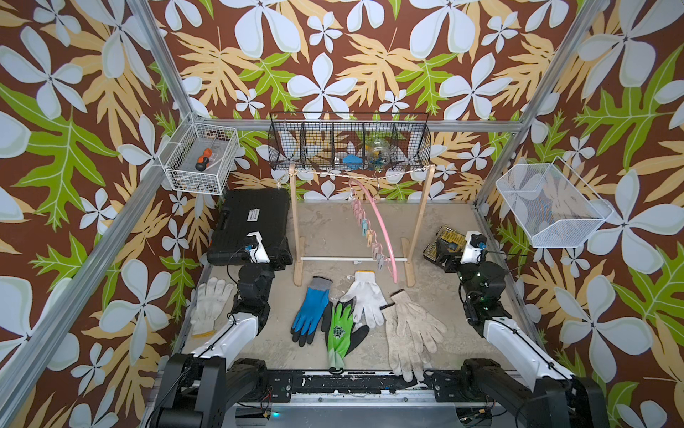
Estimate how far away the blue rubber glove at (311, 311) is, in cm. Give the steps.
True size ~ 23.3 cm
Endpoints: (297, 344), (325, 278)
Size in pixels = sqrt((325 - 297)**2 + (344 - 278)**2) = 72 px
Focal length ~ 260 px
Distance from the camera = focal length * true size / size in pixels = 260 * 23.3 / 72 = 84.1 cm
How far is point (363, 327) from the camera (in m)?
0.871
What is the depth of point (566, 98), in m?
0.790
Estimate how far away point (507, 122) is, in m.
0.963
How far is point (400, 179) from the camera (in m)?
1.176
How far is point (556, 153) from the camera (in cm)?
82.2
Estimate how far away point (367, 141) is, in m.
0.984
